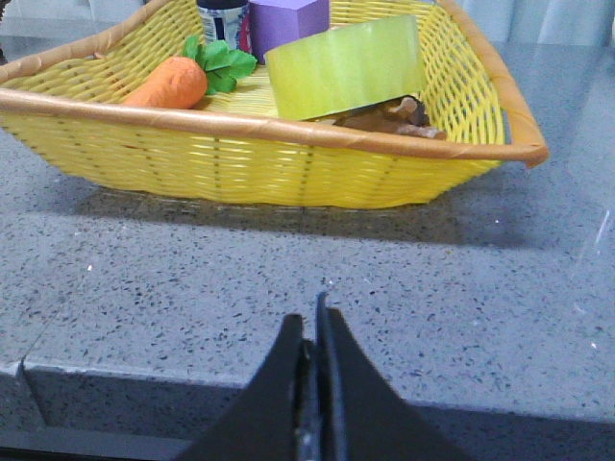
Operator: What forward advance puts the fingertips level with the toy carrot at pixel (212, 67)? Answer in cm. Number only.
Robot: 34.0
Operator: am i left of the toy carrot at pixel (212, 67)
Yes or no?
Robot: No
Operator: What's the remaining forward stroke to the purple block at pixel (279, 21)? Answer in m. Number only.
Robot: 0.393
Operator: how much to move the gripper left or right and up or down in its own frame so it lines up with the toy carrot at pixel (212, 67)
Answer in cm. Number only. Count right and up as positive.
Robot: [-8.6, 4.9]
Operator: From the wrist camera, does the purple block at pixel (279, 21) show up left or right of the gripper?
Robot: left
